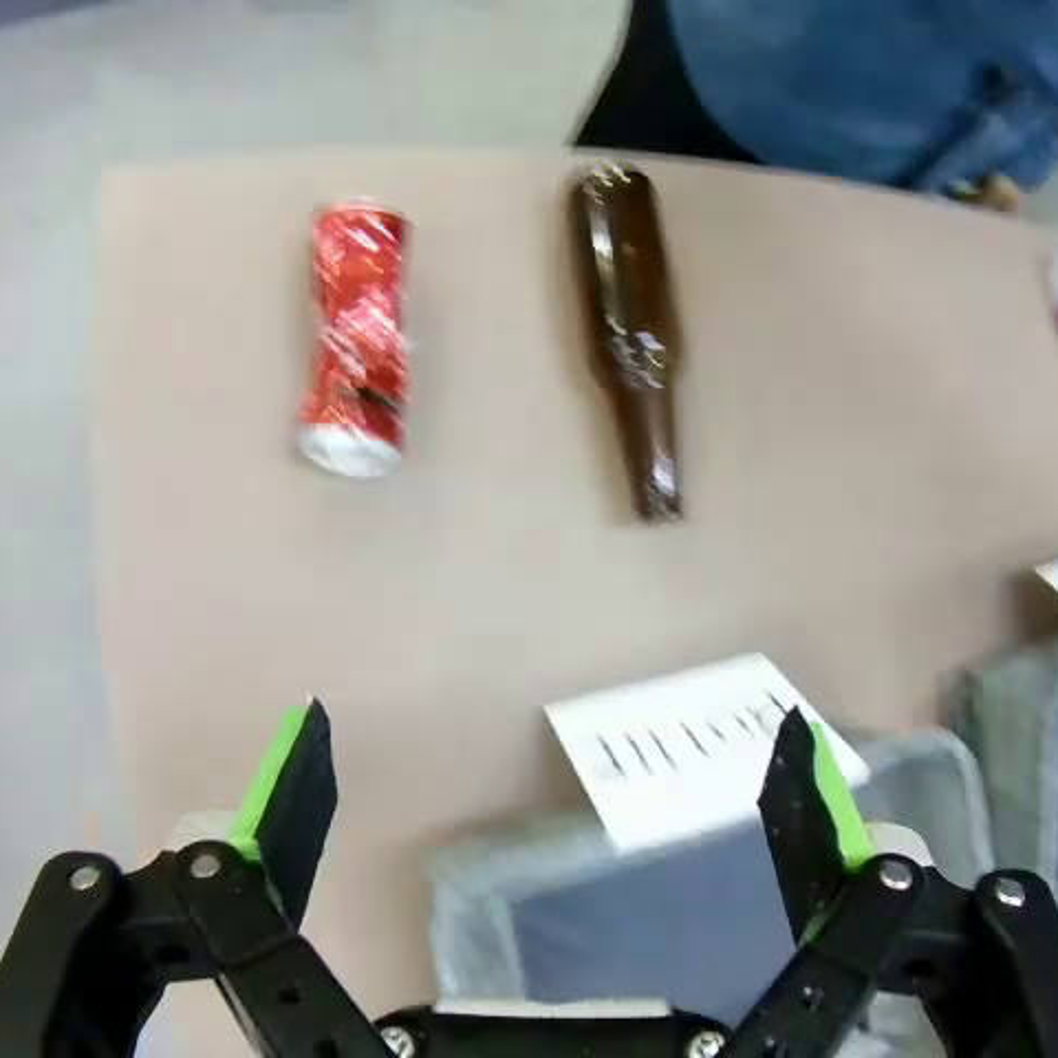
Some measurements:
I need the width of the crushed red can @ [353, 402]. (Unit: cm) Maybe 4.3 cm.
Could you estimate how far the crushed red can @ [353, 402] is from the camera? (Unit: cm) It's about 36.0 cm away.
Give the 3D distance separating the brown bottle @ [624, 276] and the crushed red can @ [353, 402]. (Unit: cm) My estimate is 15.6 cm.
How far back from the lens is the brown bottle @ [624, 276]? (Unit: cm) That's 39.6 cm.
